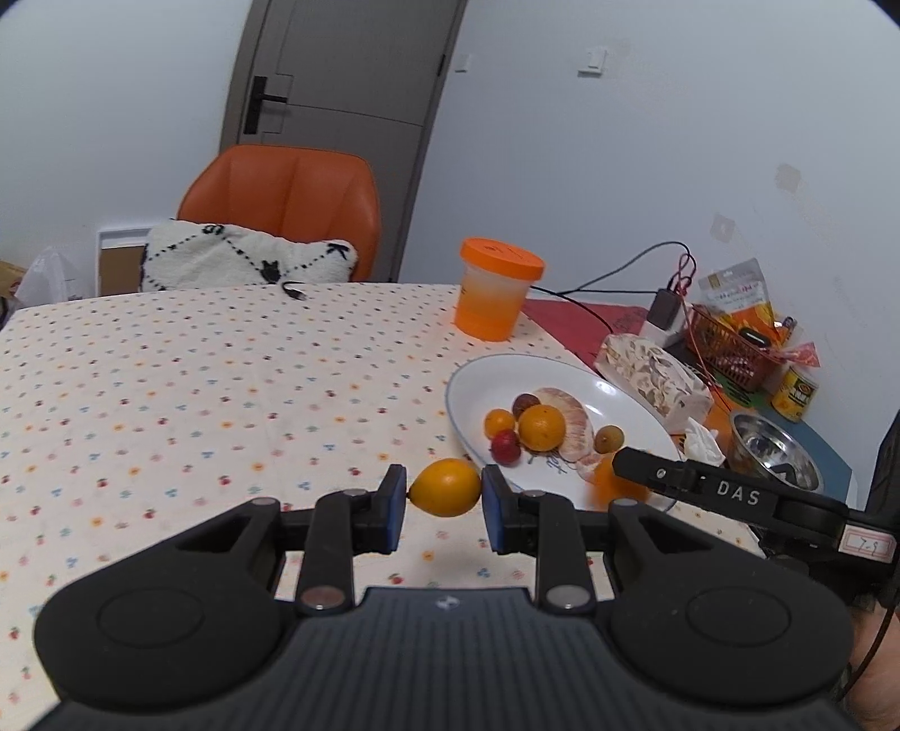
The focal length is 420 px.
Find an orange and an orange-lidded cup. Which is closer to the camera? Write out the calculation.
Orange: at (541, 425), depth ≈ 31.3 cm
Orange-lidded cup: at (498, 278), depth ≈ 45.9 cm
Comparison: 31.3 < 45.9
Closer: orange
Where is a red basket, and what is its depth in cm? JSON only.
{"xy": [717, 343], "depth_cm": 66.4}
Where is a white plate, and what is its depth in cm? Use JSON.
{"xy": [489, 382], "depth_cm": 36.5}
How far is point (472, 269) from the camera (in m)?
0.471
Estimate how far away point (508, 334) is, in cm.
51.7
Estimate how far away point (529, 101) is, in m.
1.130
